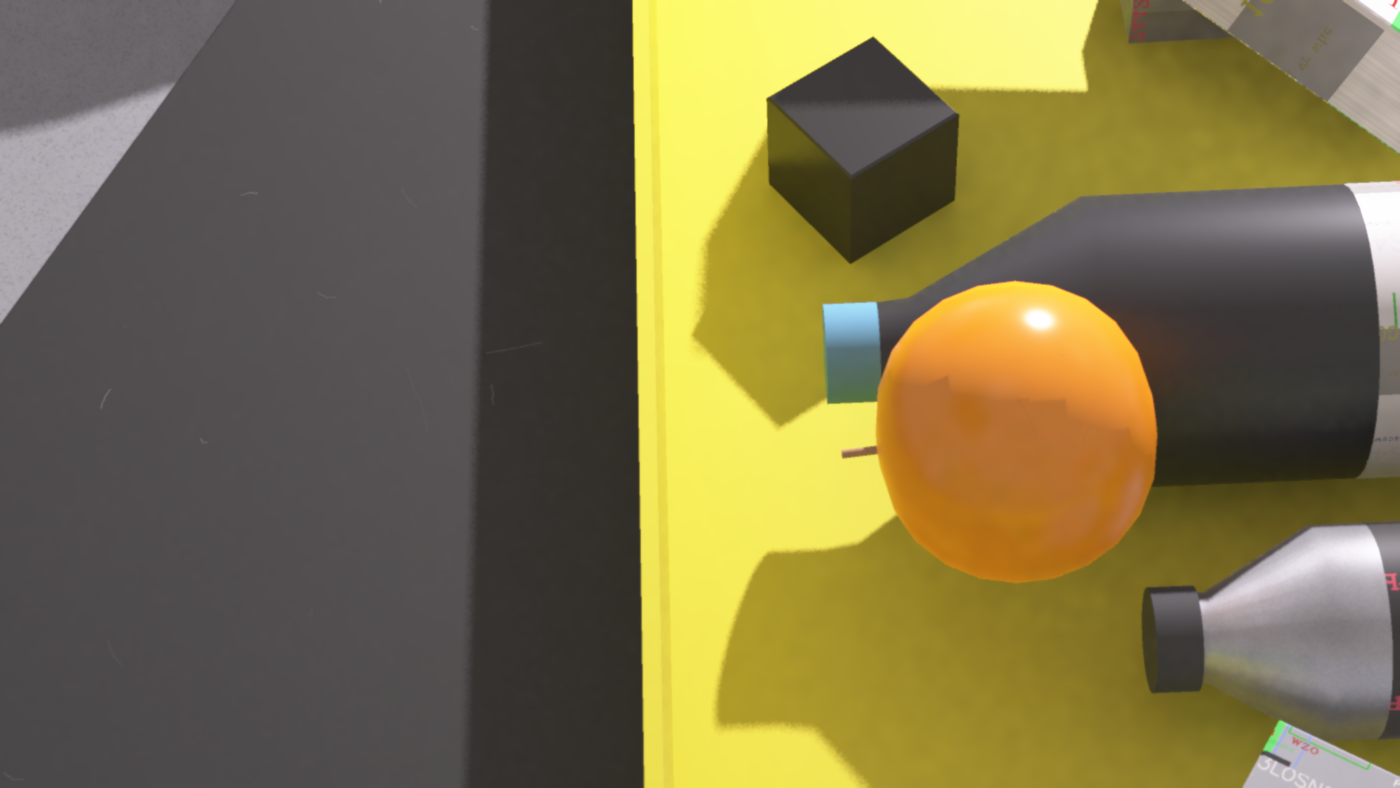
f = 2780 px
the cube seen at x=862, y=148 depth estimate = 88.4 centimetres.
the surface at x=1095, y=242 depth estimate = 80.1 centimetres.
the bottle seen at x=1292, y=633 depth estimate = 76.3 centimetres.
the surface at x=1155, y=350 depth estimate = 79.1 centimetres.
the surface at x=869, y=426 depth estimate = 87.4 centimetres.
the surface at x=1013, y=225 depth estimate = 91.9 centimetres.
